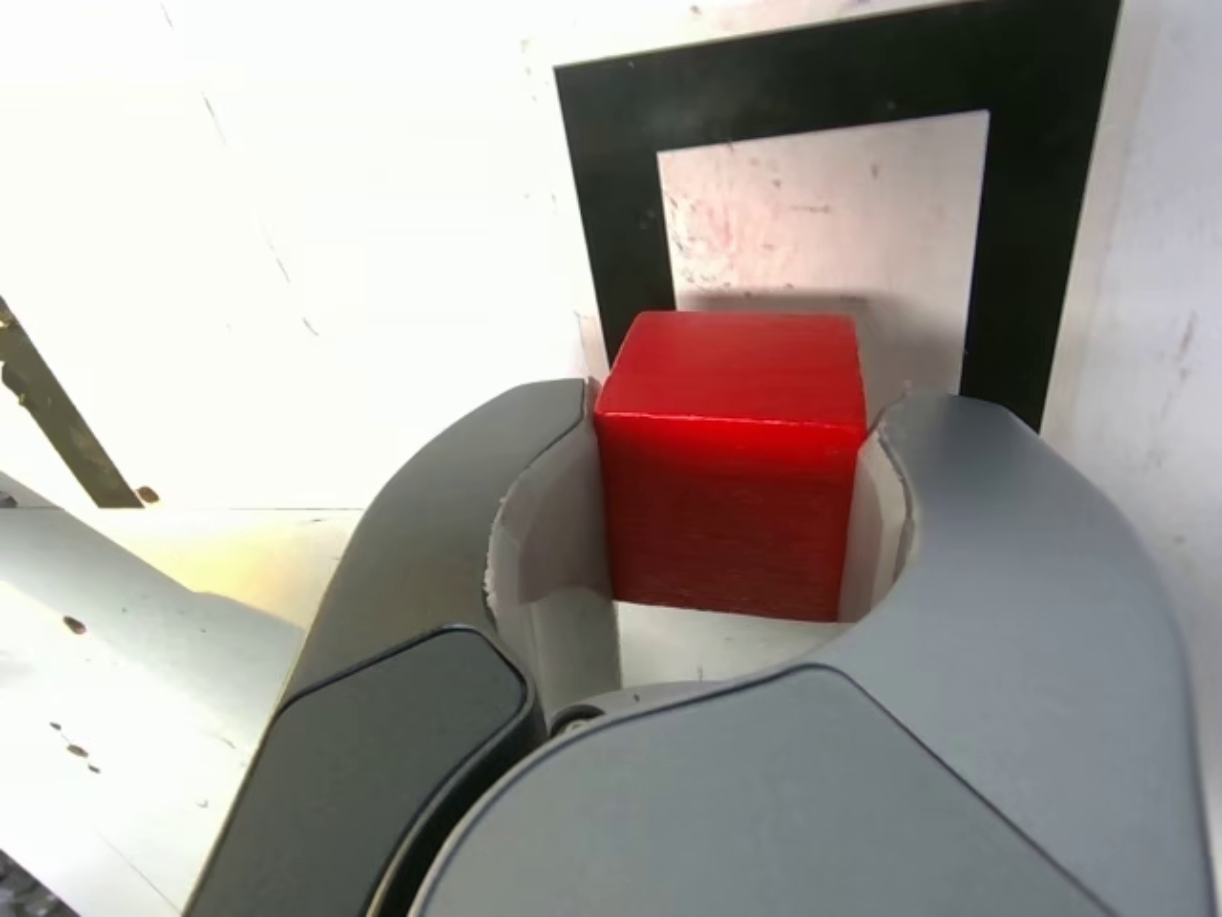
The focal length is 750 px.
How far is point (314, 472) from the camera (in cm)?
22.2
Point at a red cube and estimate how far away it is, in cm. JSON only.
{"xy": [732, 465], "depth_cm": 11.1}
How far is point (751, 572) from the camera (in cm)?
12.0
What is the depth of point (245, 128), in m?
0.164
